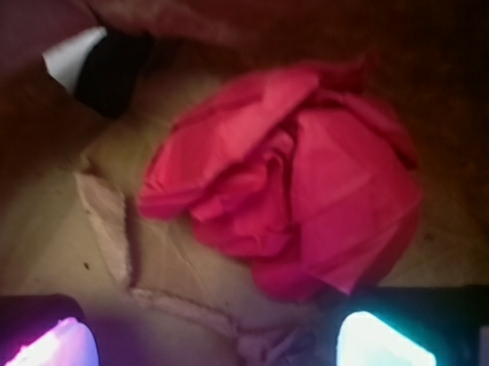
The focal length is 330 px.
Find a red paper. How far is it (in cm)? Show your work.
Pixel: (286, 168)
Edge pixels: (202, 103), (412, 236)
Size in the image = √((412 − 202)² + (236 − 103)²) = 249 px
Physical size ≈ 4.7 cm
Depth = focal length × physical size / size in the image = 330 × 4.7 / 249 = 6.2 cm
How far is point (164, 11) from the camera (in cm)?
6.2
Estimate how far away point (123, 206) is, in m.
0.07
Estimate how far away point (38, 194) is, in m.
0.09
